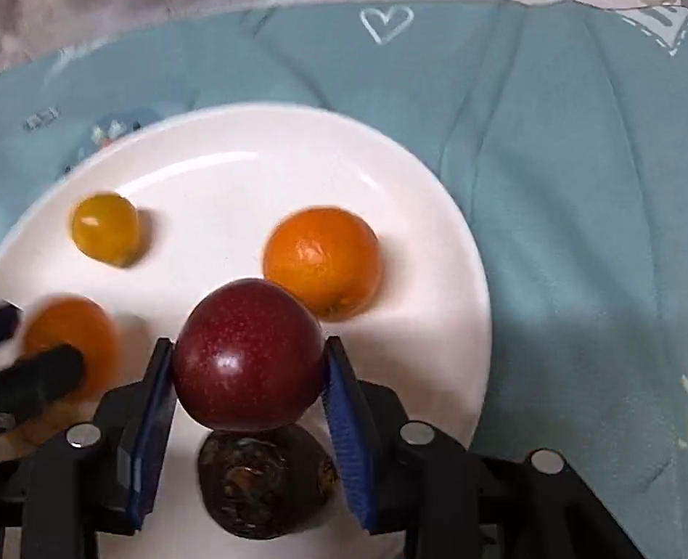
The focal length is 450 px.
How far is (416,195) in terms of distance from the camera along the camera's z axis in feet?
0.603

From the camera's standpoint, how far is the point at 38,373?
11.5 centimetres

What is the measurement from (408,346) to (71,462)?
127mm

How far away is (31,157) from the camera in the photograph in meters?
0.292

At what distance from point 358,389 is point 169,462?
0.359 ft

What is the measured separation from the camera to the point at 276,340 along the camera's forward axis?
0.103 meters

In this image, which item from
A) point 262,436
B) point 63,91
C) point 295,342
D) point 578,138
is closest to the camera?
point 295,342

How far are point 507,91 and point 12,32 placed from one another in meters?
1.208

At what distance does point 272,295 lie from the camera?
11.1cm

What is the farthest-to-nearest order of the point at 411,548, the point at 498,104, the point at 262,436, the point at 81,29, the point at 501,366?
the point at 81,29, the point at 498,104, the point at 501,366, the point at 262,436, the point at 411,548

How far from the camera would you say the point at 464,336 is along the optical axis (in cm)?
14.9

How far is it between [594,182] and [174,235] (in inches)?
8.62

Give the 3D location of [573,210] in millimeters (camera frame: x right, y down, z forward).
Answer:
(109, -28, 187)

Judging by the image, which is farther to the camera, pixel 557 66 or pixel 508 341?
pixel 557 66

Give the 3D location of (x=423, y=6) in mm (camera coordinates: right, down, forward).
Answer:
(74, -214, 307)

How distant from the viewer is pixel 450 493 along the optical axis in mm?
67

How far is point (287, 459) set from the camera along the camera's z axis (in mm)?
134

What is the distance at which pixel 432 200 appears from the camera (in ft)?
0.583

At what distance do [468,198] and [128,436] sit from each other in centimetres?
17.0

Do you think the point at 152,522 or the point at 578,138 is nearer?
the point at 152,522

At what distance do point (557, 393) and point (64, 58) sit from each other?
557 mm

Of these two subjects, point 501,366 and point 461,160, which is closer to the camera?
point 501,366

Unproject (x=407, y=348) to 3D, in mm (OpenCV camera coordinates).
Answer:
(25, 26, 168)
